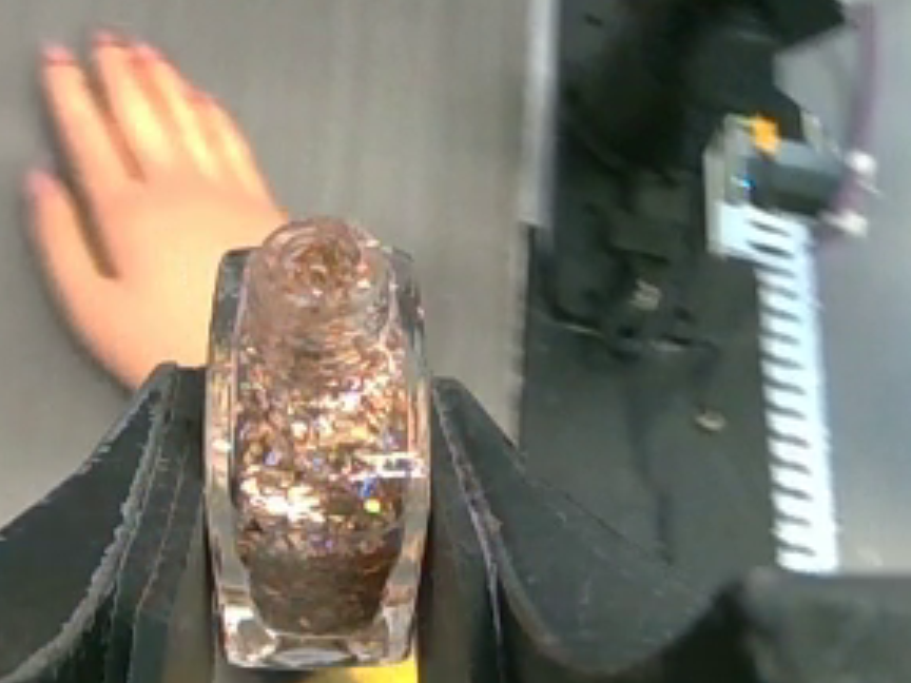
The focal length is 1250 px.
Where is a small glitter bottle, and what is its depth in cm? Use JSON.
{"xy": [314, 371], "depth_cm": 11.0}
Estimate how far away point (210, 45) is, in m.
0.51
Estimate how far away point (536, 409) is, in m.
0.47
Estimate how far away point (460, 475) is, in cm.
10.6
